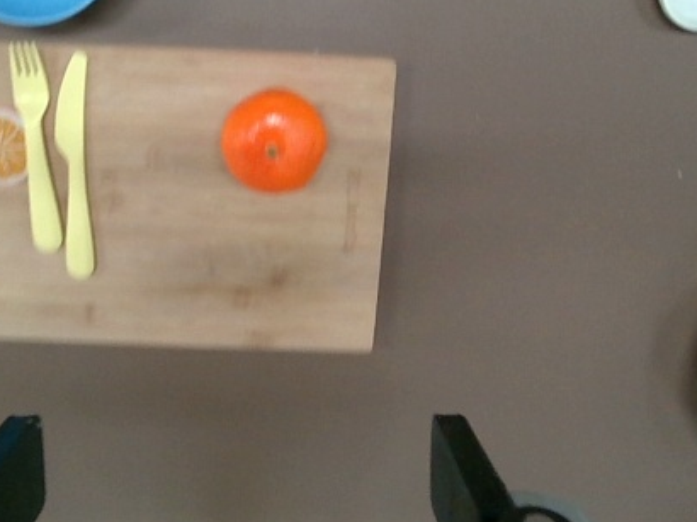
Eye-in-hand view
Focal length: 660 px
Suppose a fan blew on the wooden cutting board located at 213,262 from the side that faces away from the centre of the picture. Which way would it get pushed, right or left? right
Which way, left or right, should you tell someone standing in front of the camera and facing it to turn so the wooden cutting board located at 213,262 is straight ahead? right
